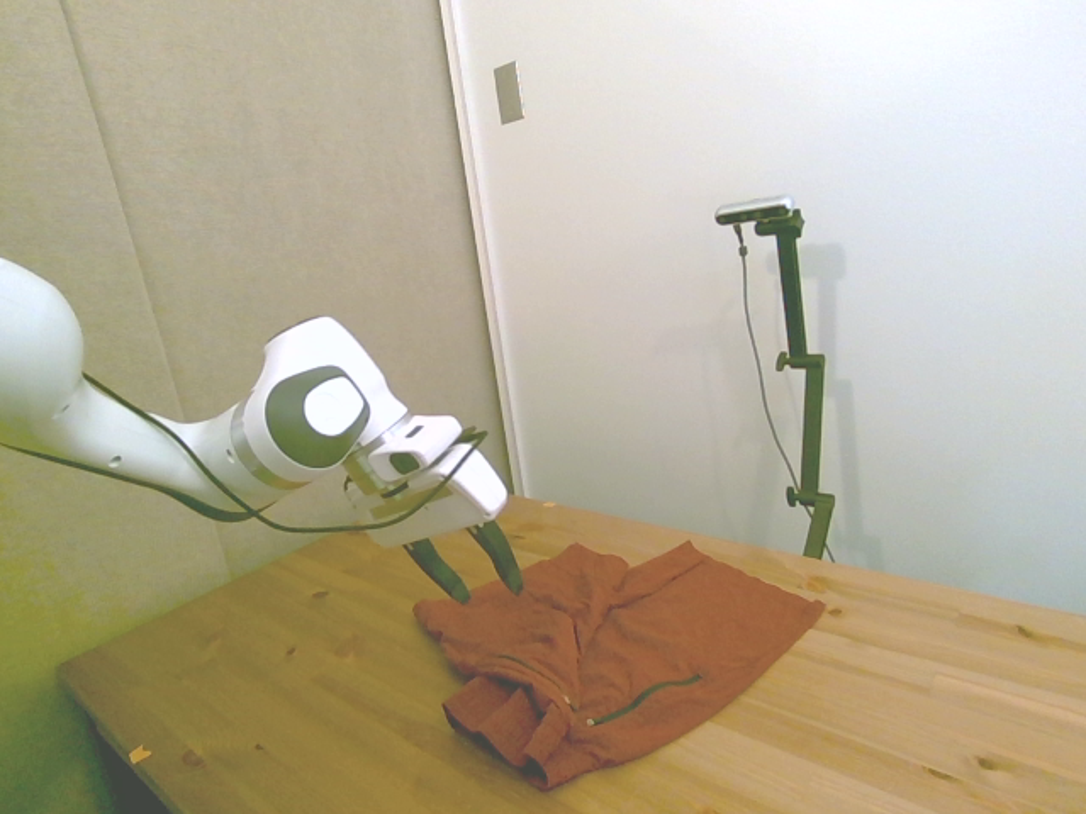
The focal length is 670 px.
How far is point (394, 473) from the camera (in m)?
0.65
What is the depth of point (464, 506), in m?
0.66
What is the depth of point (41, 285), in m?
0.43
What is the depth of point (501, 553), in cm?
69.3
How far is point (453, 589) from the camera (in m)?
0.75
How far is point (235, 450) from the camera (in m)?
0.57
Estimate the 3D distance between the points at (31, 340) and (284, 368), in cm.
20.2
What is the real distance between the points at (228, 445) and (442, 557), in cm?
27.5
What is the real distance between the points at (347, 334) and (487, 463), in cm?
18.7
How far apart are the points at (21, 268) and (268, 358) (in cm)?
21.3
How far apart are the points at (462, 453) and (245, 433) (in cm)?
19.3
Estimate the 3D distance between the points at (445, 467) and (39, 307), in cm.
32.9
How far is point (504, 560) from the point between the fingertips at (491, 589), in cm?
6.4
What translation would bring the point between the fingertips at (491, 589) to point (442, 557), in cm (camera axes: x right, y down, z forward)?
-5.6, -3.2, 1.5
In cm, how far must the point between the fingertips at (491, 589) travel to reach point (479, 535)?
9.4
